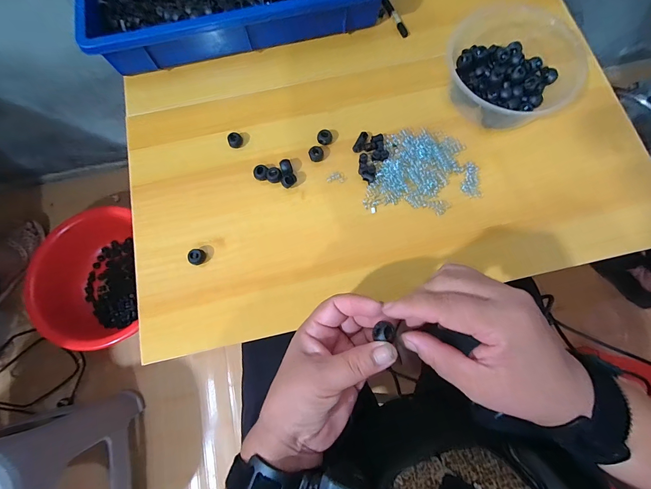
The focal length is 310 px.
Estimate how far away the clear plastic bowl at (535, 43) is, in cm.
36.0
